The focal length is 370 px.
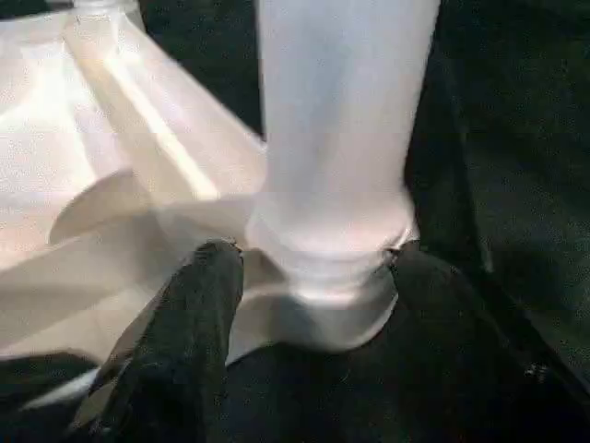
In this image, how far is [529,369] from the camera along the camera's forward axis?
6.2 centimetres

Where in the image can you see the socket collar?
(323, 304)
